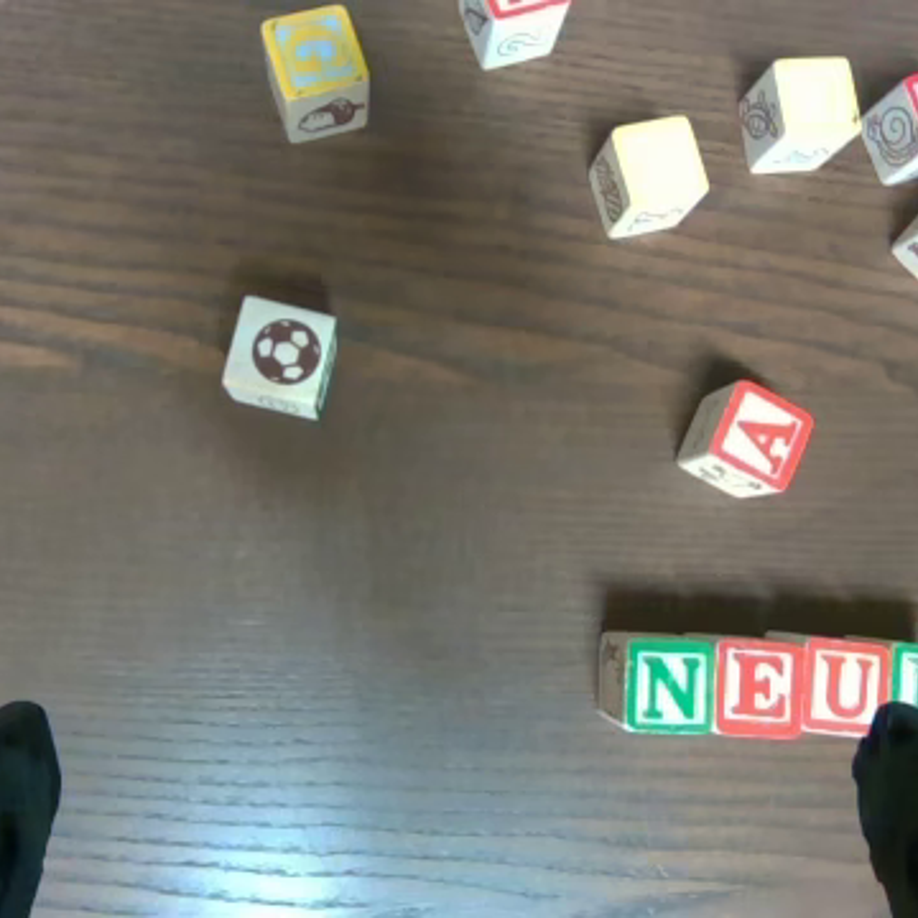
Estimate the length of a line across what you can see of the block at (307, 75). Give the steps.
Physical size ≈ 3.2 cm
Edge pixels: (270, 85), (362, 62)
Size in the image = √((362 - 270)² + (85 - 62)²) = 95 px
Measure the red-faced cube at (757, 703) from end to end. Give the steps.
Physical size ≈ 3.1 cm
Edge pixels: (756, 738), (760, 641)
Size in the image = √((760 - 756)² + (738 - 641)²) = 97 px
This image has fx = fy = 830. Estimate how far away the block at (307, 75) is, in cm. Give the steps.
Distance = focal length × physical size / size in the image = 830 × 3.2 / 95 = 28.0 cm
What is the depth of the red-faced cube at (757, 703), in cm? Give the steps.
Distance = focal length × physical size / size in the image = 830 × 3.1 / 97 = 26.5 cm
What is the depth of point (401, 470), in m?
0.294
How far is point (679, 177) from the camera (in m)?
0.287
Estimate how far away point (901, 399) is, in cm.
32.1
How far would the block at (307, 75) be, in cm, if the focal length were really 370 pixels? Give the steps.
Distance = focal length × physical size / size in the image = 370 × 3.2 / 95 = 12.5 cm
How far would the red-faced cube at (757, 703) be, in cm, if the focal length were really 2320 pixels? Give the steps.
Distance = focal length × physical size / size in the image = 2320 × 3.1 / 97 = 74.1 cm
